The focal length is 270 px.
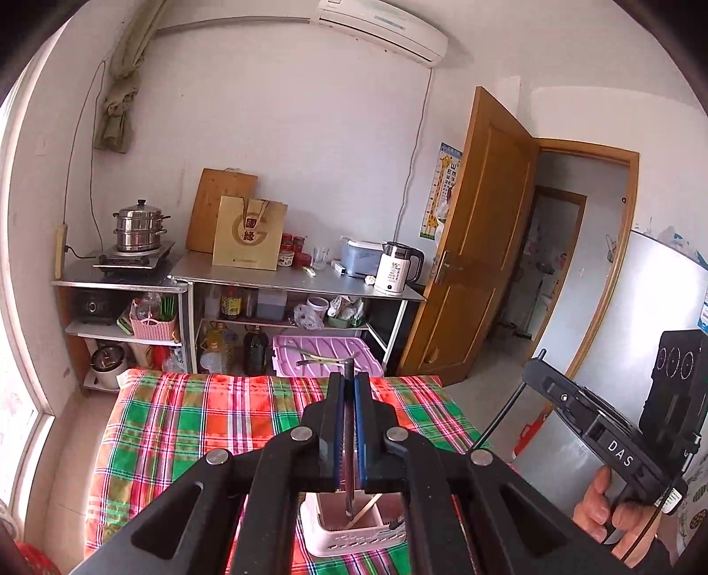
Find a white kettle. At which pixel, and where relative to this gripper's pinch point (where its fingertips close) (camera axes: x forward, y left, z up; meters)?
(395, 267), offset (1.120, -0.210, 0.230)

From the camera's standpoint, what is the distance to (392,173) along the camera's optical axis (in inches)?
58.98

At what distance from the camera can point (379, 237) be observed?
5.418ft

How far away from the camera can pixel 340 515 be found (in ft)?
0.862

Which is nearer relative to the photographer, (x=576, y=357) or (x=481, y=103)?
(x=481, y=103)

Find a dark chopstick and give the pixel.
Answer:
[349,442]

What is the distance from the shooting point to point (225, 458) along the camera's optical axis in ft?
0.213

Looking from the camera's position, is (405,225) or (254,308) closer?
(254,308)

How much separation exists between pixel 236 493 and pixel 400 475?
4.8 cm

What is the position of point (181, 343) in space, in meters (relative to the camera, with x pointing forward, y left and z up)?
(1.021, 0.741, -0.150)

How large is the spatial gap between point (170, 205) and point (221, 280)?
63.6 centimetres

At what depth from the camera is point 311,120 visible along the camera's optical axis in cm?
121.4

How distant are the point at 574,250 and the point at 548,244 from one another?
43.99 inches

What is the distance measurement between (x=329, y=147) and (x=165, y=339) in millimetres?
1279

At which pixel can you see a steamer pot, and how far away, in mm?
[139, 225], 869 mm

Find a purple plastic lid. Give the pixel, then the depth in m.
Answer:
(327, 354), 1.426 m

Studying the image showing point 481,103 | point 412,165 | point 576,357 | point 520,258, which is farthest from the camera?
point 520,258

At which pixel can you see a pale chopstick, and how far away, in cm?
(364,510), 26.2 cm

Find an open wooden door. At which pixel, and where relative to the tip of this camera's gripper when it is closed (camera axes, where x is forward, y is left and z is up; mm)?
(478, 247), offset (1298, -741, 395)

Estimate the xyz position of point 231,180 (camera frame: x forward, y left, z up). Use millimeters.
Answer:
(1192, 616, 664)

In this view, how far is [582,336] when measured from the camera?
1.979m

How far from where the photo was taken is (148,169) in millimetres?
995

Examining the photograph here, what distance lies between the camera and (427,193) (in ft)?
5.378
